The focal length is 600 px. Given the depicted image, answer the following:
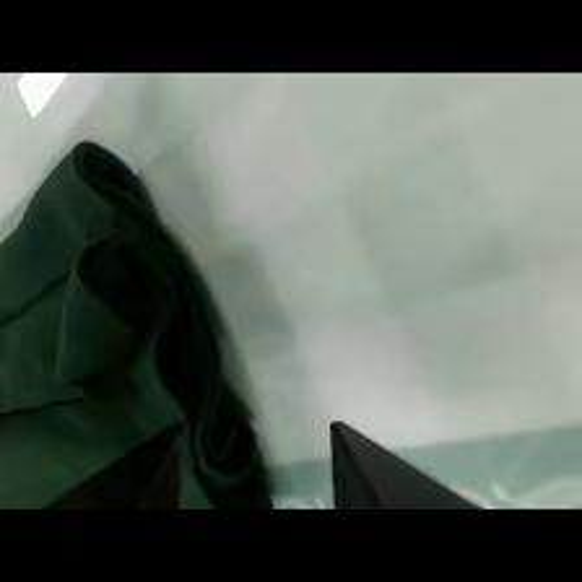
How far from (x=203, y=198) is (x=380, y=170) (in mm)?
75

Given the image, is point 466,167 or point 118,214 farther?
point 118,214

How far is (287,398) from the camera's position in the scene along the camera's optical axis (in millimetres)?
232

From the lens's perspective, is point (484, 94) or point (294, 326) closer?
point (484, 94)

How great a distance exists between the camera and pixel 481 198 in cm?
16.2

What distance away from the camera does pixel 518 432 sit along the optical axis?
0.18 meters

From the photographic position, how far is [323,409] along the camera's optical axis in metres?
0.22

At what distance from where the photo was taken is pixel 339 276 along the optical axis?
19.8 cm

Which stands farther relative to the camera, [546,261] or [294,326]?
[294,326]

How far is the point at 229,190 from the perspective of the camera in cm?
21.8

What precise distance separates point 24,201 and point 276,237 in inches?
6.36

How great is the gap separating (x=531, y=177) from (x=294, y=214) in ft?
0.25

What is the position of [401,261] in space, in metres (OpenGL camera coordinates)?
(0.046, 0.019, -0.183)

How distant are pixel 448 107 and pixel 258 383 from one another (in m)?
0.13

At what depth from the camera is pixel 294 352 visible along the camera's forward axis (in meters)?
0.22

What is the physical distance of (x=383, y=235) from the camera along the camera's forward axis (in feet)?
0.60

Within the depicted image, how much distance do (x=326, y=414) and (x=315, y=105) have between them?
109 mm

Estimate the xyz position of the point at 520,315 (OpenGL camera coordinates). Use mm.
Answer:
(74, 2, -165)

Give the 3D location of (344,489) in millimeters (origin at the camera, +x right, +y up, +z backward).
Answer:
(28, -50, -180)

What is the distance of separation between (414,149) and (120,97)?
0.13 metres

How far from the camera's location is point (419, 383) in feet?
0.63
